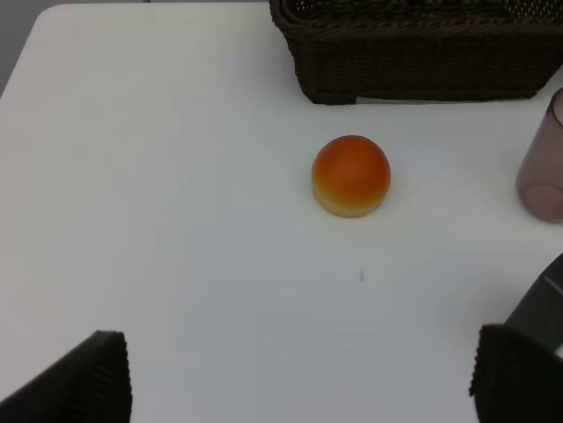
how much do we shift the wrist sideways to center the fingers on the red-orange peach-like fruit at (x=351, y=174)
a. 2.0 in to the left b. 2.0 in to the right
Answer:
b.
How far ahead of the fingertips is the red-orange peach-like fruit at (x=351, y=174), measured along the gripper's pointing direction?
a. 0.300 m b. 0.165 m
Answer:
a.
